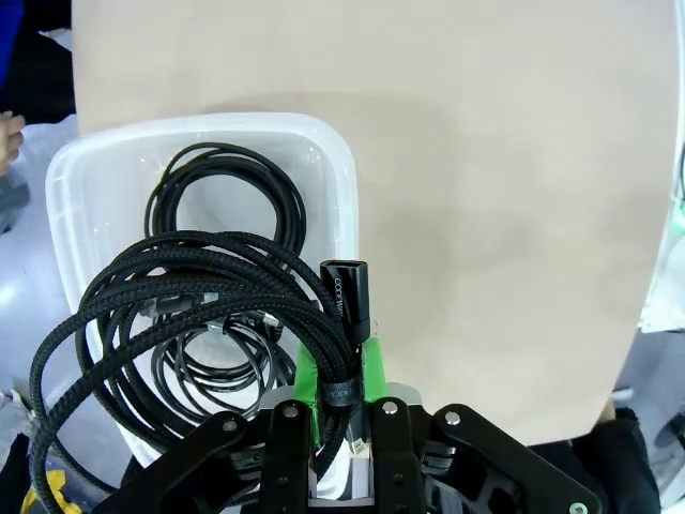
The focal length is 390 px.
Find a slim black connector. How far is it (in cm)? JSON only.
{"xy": [348, 295], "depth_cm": 13.6}
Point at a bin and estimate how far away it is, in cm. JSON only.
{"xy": [64, 193], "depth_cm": 21.4}
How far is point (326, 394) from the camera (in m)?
0.136
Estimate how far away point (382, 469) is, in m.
0.082
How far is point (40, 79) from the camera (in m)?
0.452
